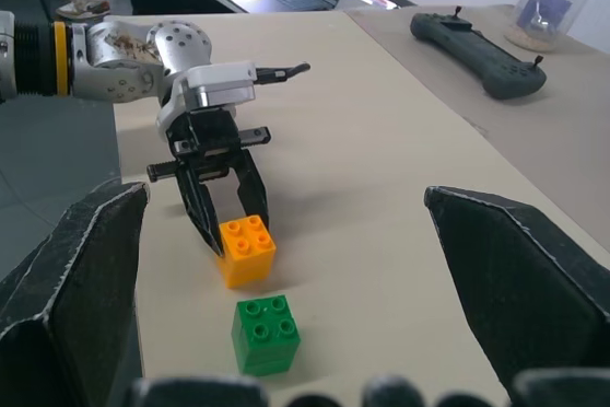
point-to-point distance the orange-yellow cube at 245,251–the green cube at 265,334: 2.3 inches
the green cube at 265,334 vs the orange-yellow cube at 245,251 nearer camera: The green cube
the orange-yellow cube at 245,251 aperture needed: 1.6 inches
